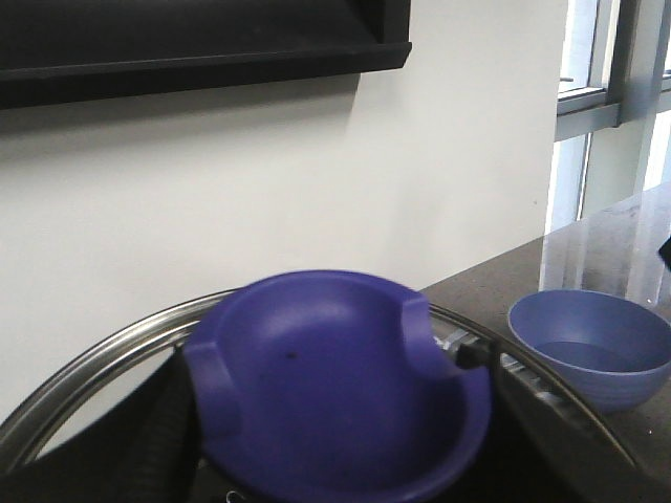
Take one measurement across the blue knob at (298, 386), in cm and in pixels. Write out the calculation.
Actual size ≈ 5.5 cm
Edges: (194, 386), (490, 386)
Apparent size = 490 − 194 = 296 px
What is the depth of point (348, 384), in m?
0.110
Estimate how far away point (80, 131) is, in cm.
39.7
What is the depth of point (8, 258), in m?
0.391
